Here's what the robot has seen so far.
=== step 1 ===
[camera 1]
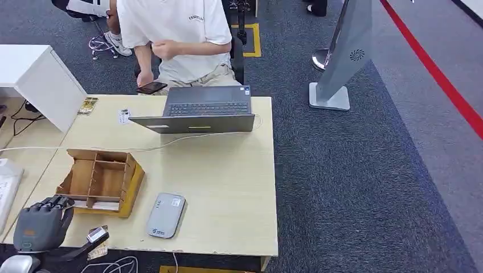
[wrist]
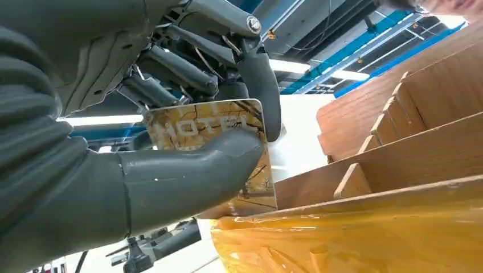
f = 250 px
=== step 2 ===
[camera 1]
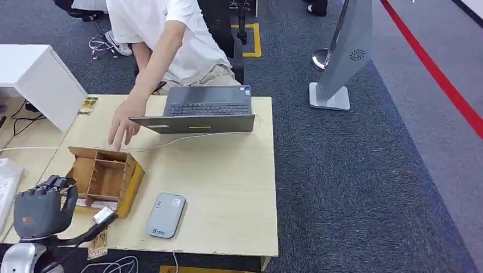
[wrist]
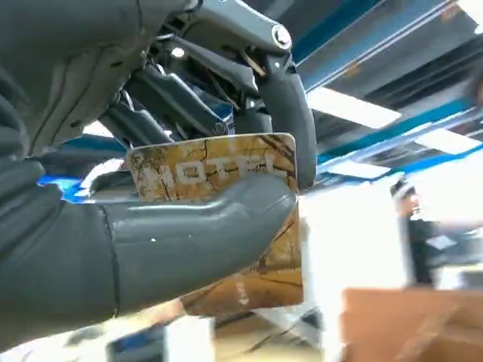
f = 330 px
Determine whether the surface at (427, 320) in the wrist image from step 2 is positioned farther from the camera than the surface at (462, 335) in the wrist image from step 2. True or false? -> True
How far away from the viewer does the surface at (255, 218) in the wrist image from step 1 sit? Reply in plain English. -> Roughly 0.121 m from the viewpoint.
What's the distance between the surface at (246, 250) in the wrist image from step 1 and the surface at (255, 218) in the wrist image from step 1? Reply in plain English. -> Approximately 0.021 m.
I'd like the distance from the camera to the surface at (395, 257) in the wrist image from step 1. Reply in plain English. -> Looks like 0.070 m.
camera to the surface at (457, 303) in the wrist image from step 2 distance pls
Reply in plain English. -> I'd say 0.167 m.
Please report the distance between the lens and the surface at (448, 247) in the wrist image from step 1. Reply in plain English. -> Roughly 0.060 m.
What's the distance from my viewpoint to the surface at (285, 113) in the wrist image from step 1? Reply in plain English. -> Approximately 0.508 m.
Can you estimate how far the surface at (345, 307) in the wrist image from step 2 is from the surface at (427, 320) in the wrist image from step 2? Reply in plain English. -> It comes to 0.064 m.
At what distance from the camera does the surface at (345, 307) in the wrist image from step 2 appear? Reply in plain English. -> 0.234 m.
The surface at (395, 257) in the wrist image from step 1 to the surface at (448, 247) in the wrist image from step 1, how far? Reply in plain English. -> Best guess: 0.014 m.
